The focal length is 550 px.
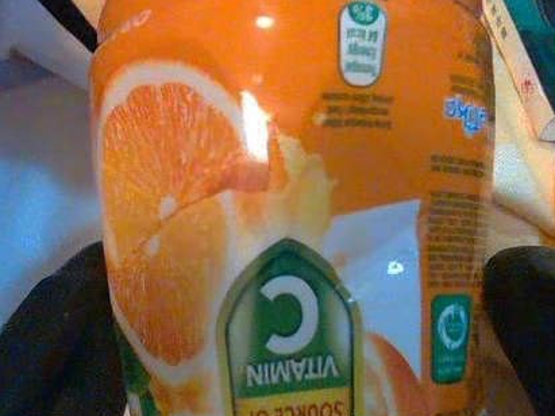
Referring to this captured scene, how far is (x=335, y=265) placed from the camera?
0.209ft

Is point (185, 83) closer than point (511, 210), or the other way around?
point (185, 83)

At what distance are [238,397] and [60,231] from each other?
0.280 feet

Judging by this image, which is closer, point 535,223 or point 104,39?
point 104,39

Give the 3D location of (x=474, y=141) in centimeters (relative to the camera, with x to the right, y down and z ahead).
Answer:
(2.7, -0.9, 7.4)

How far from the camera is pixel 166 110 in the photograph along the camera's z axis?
0.068 meters

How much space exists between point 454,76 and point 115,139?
45 millimetres

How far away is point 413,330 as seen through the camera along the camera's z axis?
6.7cm

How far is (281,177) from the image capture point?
6.3 cm

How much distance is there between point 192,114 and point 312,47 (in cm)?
1.6

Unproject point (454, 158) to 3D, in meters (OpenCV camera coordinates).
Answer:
(0.023, -0.006, 0.071)

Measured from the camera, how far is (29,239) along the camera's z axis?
0.431ft

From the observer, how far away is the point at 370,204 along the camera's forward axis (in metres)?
0.065

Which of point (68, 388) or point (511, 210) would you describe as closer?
point (68, 388)

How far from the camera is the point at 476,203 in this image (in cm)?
7.5

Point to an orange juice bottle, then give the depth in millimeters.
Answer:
[295,200], 63 millimeters

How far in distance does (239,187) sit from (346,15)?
24mm

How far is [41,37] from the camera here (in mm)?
116
